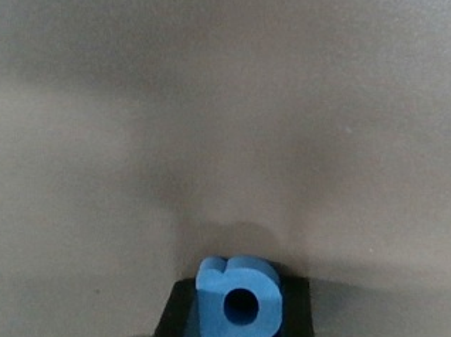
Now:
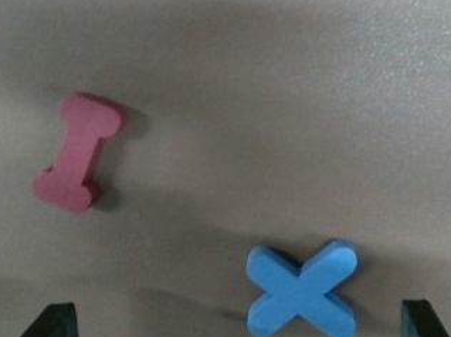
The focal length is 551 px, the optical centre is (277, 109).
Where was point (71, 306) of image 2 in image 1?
on the gripper
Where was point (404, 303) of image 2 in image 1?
on the gripper
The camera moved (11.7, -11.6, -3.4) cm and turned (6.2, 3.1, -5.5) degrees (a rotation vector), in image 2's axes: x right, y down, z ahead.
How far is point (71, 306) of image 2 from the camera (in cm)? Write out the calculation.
In image 1: it moves with the camera, so can't triangulate
Depth: about 14.5 cm
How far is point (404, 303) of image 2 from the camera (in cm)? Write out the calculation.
In image 1: it moves with the camera, so can't triangulate
Depth: about 14.3 cm
